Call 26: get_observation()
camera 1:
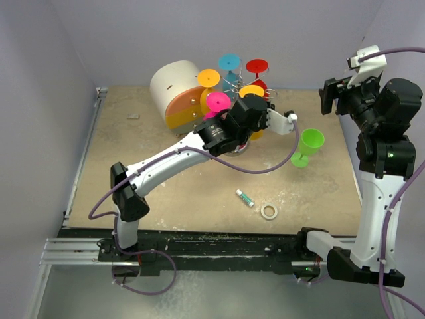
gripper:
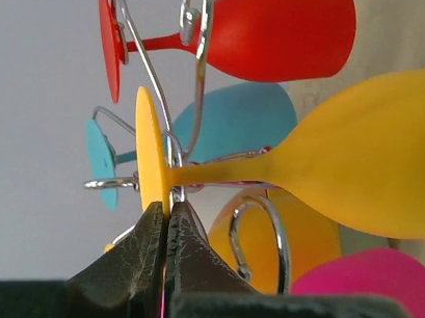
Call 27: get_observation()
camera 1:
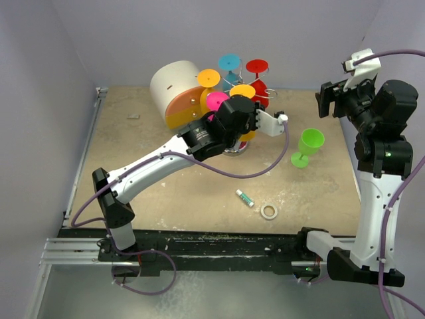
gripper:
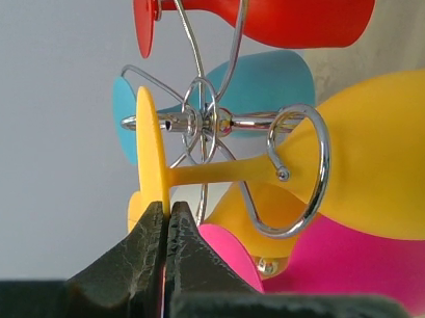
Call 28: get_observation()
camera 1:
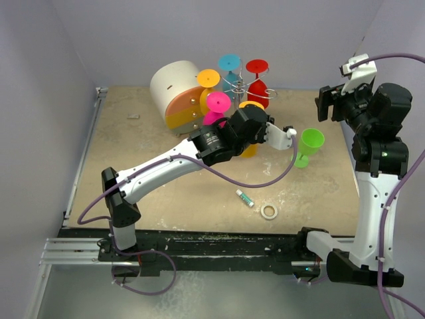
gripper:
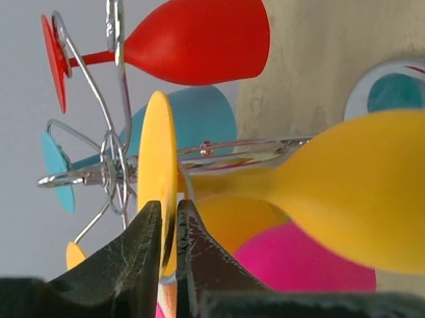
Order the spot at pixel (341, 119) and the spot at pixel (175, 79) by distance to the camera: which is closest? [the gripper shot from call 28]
the spot at pixel (175, 79)

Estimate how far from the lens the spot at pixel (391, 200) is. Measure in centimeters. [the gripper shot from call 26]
about 16.1 cm

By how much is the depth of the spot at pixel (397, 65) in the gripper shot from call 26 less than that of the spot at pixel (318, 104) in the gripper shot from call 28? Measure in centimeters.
7.1 cm

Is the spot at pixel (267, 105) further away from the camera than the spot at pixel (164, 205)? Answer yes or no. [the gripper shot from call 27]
yes

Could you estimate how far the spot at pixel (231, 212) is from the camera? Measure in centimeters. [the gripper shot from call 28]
about 35.7 cm

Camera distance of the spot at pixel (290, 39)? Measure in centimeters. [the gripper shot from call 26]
about 27.4 cm

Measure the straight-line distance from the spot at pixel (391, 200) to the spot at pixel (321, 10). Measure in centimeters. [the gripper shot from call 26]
about 16.1 cm

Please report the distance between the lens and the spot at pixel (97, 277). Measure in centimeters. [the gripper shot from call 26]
about 7.8 cm

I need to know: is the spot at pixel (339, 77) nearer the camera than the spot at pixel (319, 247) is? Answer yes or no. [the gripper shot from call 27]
no

